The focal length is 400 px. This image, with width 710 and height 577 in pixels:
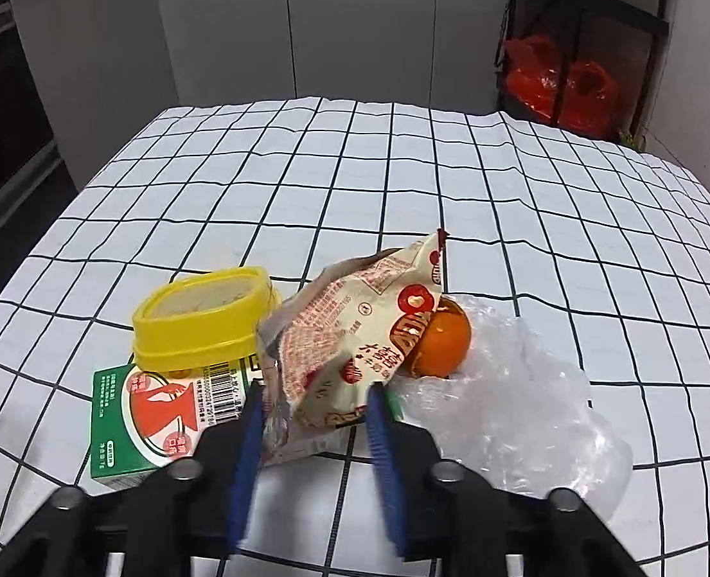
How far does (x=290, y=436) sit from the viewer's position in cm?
12.2

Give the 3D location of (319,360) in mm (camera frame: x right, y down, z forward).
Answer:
(-12, 24, 131)

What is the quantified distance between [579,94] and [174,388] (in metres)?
0.737

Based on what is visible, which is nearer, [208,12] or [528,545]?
[528,545]

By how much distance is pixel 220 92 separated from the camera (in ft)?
3.159

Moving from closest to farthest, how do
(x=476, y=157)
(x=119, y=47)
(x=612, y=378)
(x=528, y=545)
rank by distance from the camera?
1. (x=528, y=545)
2. (x=612, y=378)
3. (x=476, y=157)
4. (x=119, y=47)

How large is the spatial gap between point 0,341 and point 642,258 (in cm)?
45.3

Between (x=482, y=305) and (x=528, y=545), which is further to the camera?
(x=482, y=305)

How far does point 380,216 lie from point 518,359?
0.425 ft

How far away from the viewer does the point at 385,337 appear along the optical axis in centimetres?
14.2

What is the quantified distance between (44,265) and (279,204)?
18.4cm

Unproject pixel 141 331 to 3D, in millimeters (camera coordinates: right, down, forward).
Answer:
(-85, 17, 141)

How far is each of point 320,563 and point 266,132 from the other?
34.0 centimetres

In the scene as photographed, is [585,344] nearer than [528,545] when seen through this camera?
No

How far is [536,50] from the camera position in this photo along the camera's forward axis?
60.7 centimetres

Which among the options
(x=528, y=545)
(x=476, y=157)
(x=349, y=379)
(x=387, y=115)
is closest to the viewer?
(x=528, y=545)

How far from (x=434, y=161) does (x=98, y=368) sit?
28.0cm

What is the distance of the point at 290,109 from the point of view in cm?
37.8

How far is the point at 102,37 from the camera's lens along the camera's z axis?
0.586 m

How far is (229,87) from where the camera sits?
3.111 feet

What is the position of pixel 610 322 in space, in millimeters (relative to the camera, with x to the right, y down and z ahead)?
(152, 18, 197)

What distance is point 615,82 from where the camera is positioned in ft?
1.715

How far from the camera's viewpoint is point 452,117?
1.238 ft
